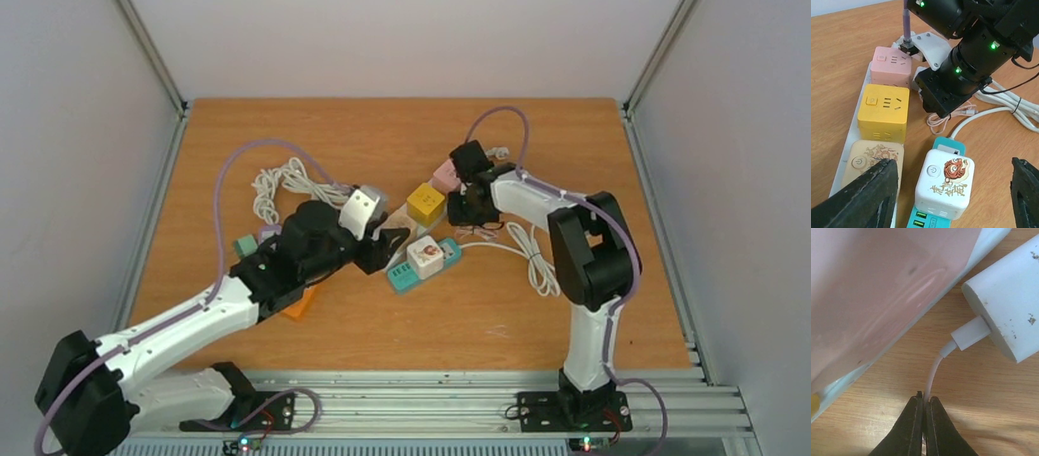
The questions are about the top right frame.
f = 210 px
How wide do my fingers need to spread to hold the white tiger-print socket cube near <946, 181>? 5.5 cm
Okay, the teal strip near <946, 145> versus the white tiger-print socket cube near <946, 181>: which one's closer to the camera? the white tiger-print socket cube
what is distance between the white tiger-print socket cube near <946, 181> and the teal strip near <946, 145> 9.7 cm
